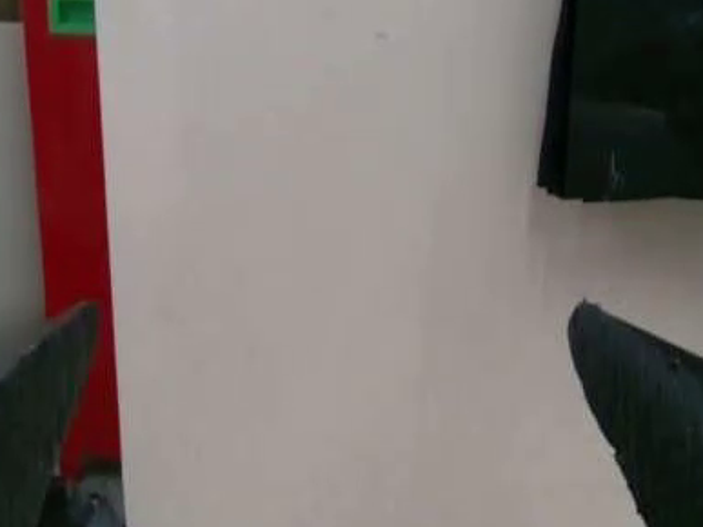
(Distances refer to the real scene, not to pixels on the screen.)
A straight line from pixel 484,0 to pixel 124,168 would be 35.8 centimeters long.
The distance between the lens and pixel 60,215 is 74.5 centimeters.
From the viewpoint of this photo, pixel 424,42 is 54.0 centimeters away.
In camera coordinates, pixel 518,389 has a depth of 60.0 centimeters.
